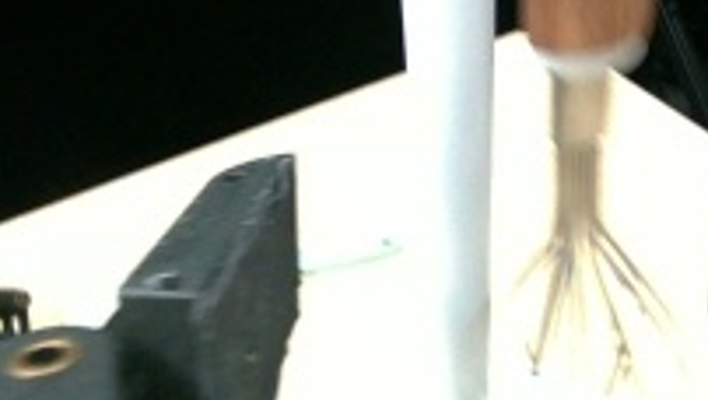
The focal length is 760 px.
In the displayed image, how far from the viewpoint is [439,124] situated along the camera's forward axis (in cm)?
16.2

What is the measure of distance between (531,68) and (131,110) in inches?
28.92

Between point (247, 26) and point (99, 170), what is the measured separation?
32.1 cm

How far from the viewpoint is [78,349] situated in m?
0.070

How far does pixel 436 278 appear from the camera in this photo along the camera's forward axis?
0.201 m

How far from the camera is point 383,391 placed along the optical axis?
1.333ft

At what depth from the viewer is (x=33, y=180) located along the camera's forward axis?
3.913 feet

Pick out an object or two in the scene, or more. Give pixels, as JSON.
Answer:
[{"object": "whisk", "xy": [583, 82]}]

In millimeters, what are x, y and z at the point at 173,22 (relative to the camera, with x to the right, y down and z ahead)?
(-259, -260, 1129)

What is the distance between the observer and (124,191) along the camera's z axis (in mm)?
562

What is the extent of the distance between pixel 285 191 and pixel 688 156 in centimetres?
50.4

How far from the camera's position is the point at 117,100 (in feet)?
3.833

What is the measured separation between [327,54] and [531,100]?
717mm

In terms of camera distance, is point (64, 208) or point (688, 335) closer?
point (688, 335)

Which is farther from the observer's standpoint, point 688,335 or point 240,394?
point 688,335

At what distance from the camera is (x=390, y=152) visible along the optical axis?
568 mm

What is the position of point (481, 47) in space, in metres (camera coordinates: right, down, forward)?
(0.026, -0.031, 0.151)

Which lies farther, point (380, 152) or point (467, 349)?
point (380, 152)
